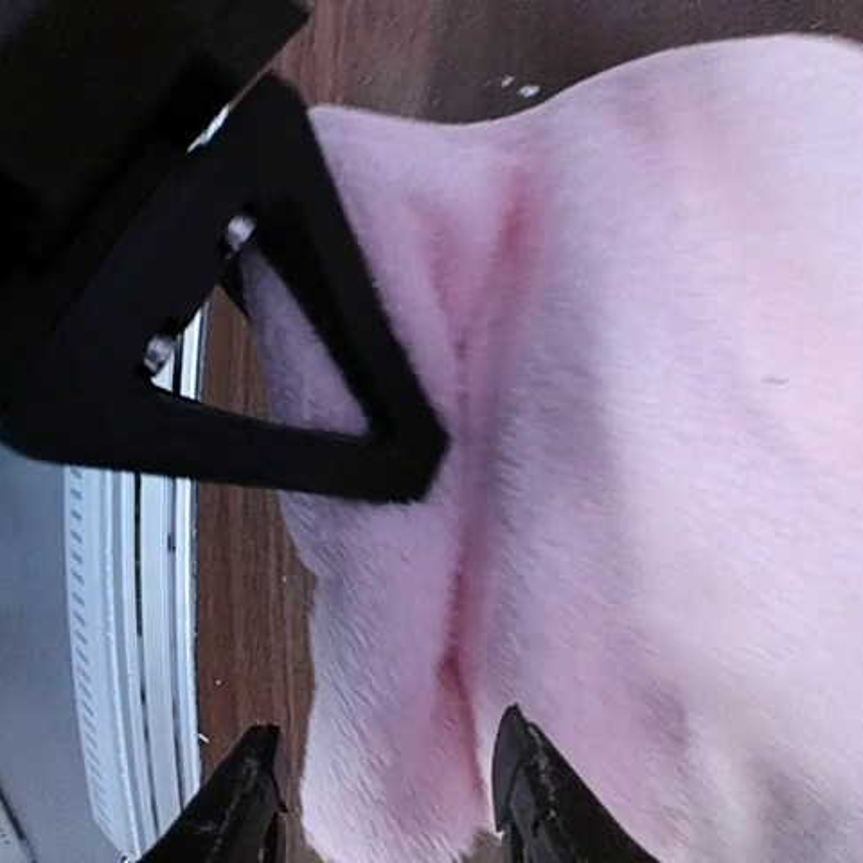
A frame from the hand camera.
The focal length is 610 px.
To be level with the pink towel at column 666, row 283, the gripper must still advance 4 centimeters.
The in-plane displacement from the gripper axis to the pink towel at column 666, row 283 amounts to 5 centimeters to the right and 7 centimeters up.
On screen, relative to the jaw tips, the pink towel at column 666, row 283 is higher.
